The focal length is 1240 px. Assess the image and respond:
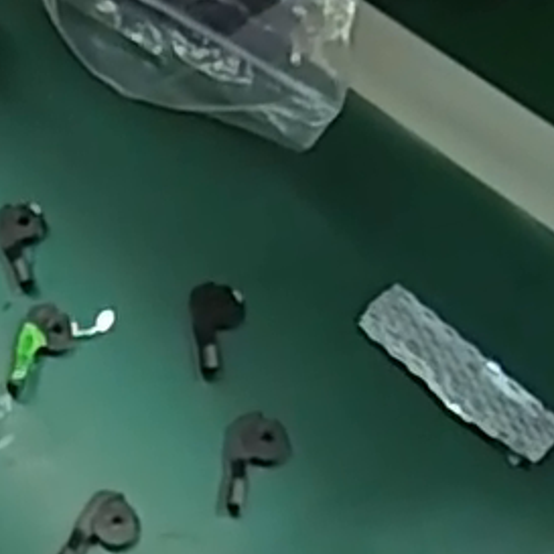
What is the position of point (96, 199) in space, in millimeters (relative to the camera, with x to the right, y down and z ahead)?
(-93, -39, 632)

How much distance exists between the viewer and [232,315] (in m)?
0.609

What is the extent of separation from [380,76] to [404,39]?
2.3 centimetres

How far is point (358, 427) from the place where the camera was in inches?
23.06

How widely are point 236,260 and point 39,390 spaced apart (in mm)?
115

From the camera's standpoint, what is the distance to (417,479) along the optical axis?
1.897ft

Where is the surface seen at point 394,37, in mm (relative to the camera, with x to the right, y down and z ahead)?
(62, -126, 653)

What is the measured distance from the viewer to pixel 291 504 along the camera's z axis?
577 mm

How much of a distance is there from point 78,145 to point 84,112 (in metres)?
0.019

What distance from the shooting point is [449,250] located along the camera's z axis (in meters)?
0.611

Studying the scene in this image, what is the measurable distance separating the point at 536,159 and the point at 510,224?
1.69 inches

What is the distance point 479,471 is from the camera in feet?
1.895

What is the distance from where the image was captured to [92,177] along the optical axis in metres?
0.637

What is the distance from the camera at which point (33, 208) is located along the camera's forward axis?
620mm

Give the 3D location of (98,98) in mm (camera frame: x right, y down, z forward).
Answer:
(-95, -95, 651)

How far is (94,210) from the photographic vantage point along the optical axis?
2.070 feet

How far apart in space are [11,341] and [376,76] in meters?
0.237

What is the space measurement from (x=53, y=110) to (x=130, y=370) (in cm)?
15.1
